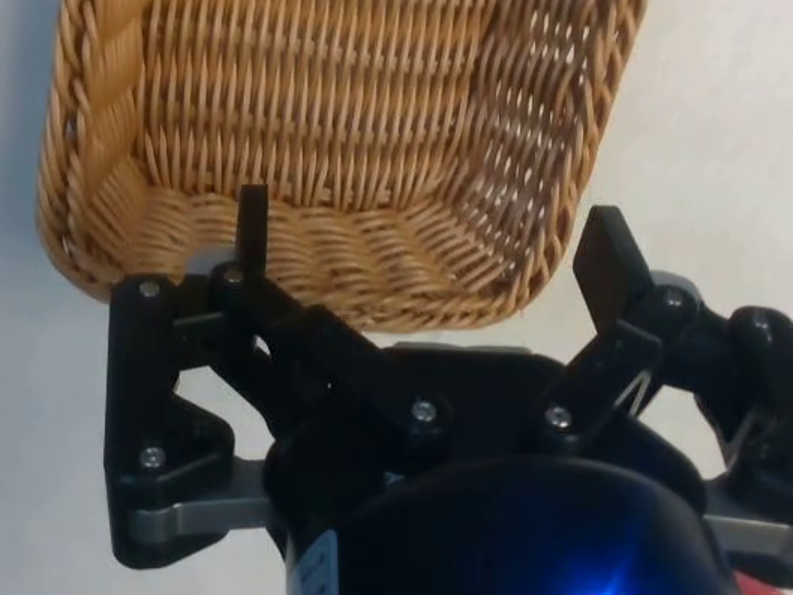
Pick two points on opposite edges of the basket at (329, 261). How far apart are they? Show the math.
Actual size: about 19.2 cm
Edge pixels: (41, 151), (597, 151)
Apparent size = 597 - 41 = 556 px
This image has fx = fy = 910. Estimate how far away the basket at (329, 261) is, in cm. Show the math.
Depth = focal length * actual size / apparent size = 910 * 19.2 / 556 = 31.4 cm
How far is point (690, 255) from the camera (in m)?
0.429
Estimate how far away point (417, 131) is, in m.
0.359
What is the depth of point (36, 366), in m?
0.392
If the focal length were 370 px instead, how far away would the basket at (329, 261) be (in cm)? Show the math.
Depth = focal length * actual size / apparent size = 370 * 19.2 / 556 = 12.8 cm
